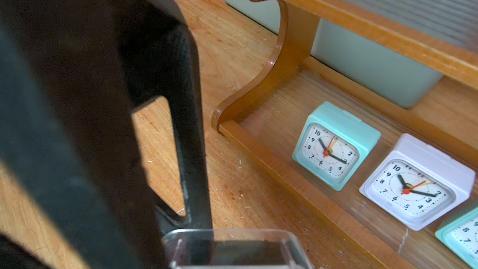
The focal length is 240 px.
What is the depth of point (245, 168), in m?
0.286
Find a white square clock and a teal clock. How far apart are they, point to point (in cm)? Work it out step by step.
White square clock: pixel (420, 182), depth ~ 19.8 cm
Teal clock: pixel (335, 143), depth ~ 21.6 cm
Gap in the image plane ~ 7.1 cm
Depth gap = 21.6 - 19.8 = 1.8 cm
Straight-line distance = sqrt(gap in the image plane**2 + depth gap**2) = sqrt(7.1**2 + 1.8**2) = 7.3 cm
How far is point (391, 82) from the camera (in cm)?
30.8
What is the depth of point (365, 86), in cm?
33.8
